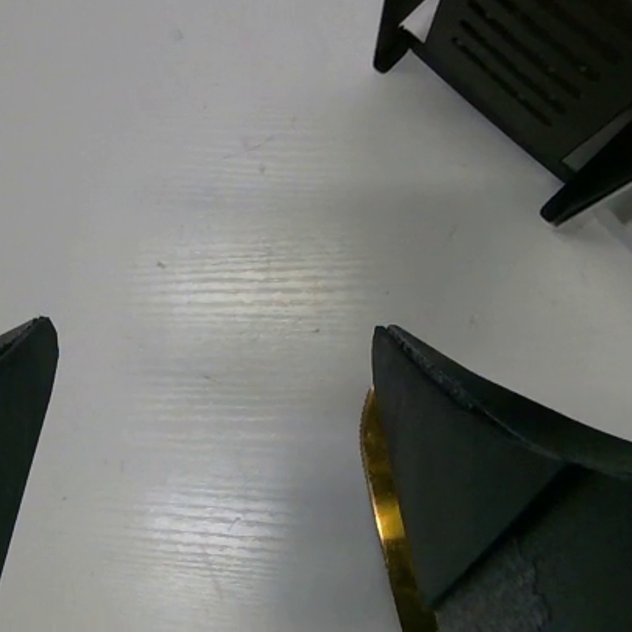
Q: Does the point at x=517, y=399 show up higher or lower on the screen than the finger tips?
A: lower
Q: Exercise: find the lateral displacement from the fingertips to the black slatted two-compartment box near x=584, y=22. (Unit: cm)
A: right 10.5 centimetres
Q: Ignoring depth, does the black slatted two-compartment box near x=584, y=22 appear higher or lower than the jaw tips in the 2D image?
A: higher
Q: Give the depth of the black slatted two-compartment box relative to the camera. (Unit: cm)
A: 17.3 centimetres
